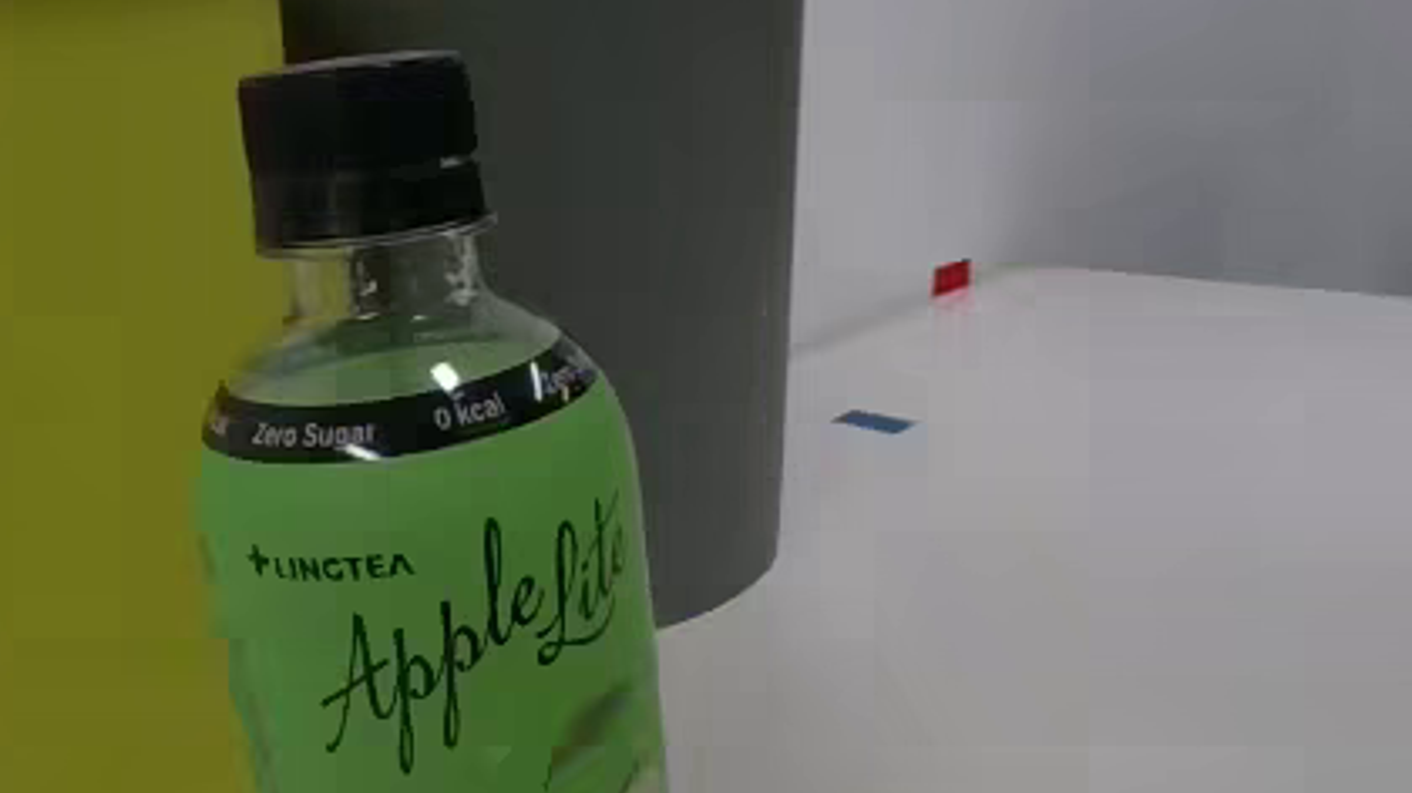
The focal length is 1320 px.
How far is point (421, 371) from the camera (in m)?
0.165
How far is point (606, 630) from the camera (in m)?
0.181
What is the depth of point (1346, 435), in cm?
56.2
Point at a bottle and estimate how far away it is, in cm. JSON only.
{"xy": [455, 734], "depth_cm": 17.3}
